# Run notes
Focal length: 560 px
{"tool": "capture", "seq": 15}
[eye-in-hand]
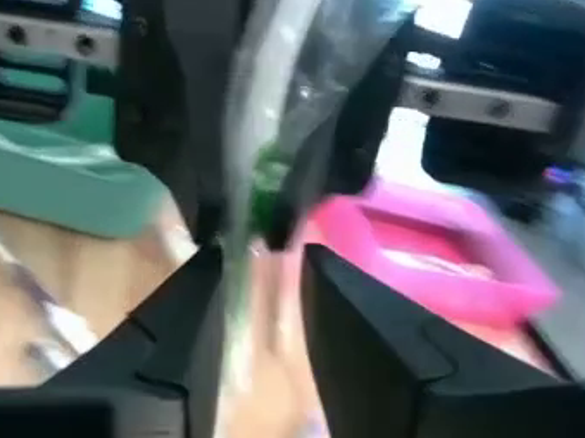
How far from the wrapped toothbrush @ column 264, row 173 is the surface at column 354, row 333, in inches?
I get 1.3 inches.
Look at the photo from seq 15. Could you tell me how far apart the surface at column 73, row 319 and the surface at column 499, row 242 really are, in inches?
Just about 22.3 inches.
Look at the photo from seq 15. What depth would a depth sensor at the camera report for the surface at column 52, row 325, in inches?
The camera is 15.7 inches from the surface at column 52, row 325.
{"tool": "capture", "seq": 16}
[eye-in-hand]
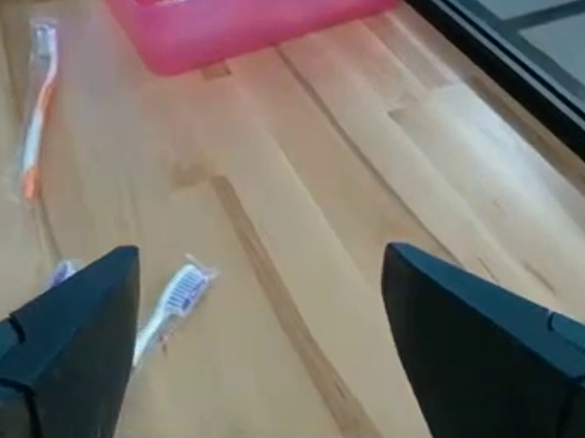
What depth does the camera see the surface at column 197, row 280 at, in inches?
I'd say 12.5 inches.
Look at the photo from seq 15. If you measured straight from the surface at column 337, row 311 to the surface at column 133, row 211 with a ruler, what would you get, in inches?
About 17.0 inches.
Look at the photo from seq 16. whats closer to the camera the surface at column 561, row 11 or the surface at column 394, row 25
The surface at column 394, row 25 is nearer.
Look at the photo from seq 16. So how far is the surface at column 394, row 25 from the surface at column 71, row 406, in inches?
Estimated: 18.7 inches.
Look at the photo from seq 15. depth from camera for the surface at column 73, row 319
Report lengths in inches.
Its depth is about 16.0 inches.
